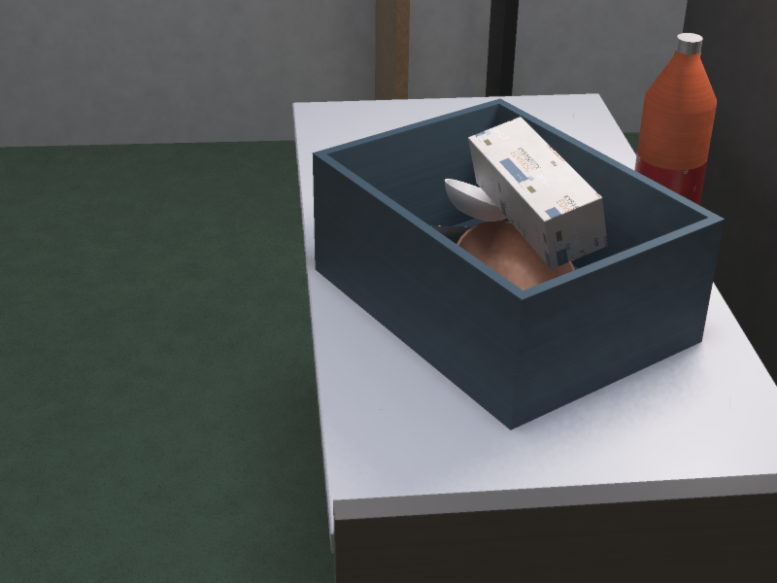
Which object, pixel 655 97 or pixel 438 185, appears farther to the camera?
pixel 438 185

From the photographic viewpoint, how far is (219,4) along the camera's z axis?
11.757 ft

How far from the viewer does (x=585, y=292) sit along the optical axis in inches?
51.05

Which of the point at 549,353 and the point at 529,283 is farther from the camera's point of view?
the point at 529,283

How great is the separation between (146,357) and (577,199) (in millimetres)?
1696

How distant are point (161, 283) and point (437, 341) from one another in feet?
6.04

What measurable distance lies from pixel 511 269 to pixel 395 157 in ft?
0.68

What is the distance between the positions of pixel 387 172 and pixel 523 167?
0.22m

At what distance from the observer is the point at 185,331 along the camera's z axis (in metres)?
2.95

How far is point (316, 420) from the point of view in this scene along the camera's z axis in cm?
266.9

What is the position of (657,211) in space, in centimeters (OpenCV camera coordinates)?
(32.0, -9.5, 145.6)

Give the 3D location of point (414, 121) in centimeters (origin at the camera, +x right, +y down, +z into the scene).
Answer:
(4.2, -27.6, 199.4)

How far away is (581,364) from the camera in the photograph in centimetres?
135.3

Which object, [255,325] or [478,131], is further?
[255,325]

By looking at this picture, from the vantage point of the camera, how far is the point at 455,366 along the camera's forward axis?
1388 mm

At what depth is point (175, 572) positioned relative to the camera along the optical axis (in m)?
2.28

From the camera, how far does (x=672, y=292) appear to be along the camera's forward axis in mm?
1393
